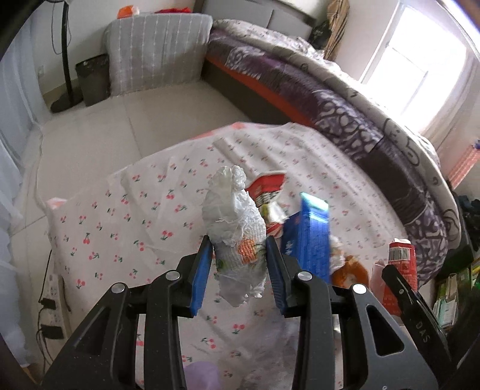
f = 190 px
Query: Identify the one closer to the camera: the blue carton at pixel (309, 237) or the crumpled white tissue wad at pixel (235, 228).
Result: I'd say the crumpled white tissue wad.
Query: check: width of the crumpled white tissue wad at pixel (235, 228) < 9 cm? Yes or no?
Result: Yes.
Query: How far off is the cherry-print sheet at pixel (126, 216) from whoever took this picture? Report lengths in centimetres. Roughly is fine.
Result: About 23 cm from the camera.
